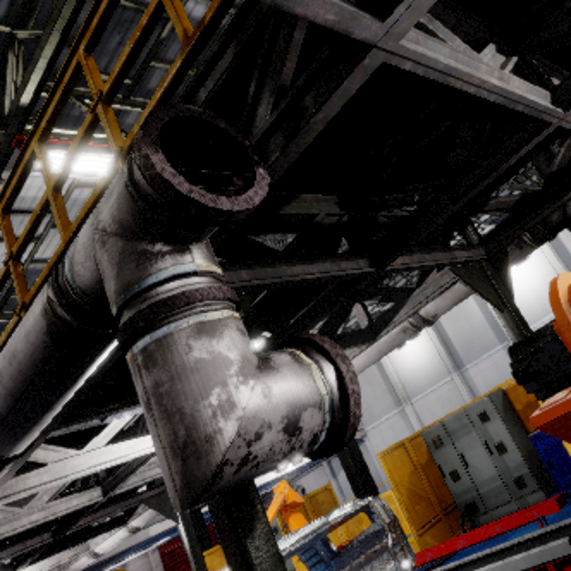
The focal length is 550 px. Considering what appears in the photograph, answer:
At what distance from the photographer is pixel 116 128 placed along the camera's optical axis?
3882 millimetres

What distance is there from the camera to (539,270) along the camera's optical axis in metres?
24.9

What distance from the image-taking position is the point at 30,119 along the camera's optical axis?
848 centimetres

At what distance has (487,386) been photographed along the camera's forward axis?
2767cm

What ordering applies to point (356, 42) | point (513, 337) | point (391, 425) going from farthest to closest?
point (391, 425), point (513, 337), point (356, 42)

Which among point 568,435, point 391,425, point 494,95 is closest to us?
point 568,435

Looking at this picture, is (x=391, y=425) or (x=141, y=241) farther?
(x=391, y=425)

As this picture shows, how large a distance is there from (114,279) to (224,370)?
0.65 metres

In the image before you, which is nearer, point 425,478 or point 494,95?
point 494,95

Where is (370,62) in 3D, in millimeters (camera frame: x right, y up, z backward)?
(351, 917, -2130)

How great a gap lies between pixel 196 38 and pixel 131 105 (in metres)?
7.27

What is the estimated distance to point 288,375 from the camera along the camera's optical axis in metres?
2.50

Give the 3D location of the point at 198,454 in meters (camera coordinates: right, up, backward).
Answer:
(-0.29, -0.61, -2.23)

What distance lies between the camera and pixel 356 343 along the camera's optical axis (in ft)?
23.4

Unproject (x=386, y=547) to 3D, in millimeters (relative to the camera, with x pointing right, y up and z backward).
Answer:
(1111, -2692, -6087)

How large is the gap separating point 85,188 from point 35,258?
2.60 metres

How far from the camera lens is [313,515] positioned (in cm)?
1541

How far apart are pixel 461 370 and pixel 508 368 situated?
269cm

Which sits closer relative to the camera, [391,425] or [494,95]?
[494,95]

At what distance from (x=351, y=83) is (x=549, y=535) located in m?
7.17

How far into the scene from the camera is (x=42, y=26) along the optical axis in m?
8.02

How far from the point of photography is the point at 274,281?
155 inches

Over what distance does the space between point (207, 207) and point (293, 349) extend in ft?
2.78
